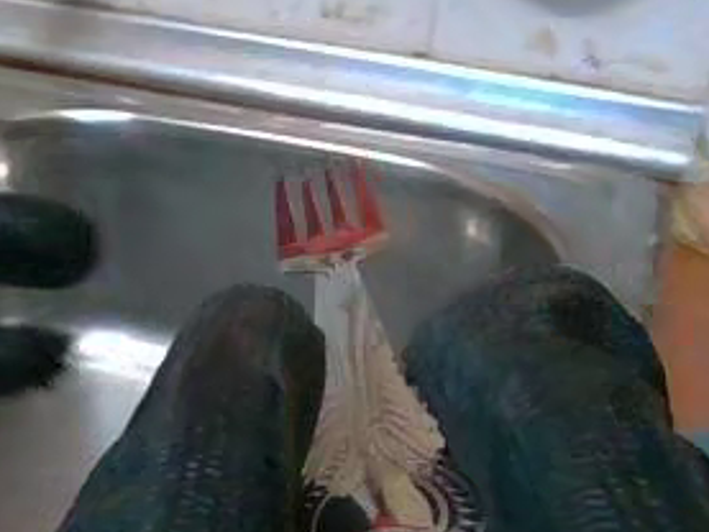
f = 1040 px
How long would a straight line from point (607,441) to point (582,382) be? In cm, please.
Close to 0.7 cm.
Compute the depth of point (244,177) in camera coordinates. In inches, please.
21.1 in from the camera.
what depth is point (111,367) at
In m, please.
Maybe 0.578 m.
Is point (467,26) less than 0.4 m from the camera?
Nope
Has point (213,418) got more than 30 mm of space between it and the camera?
Yep
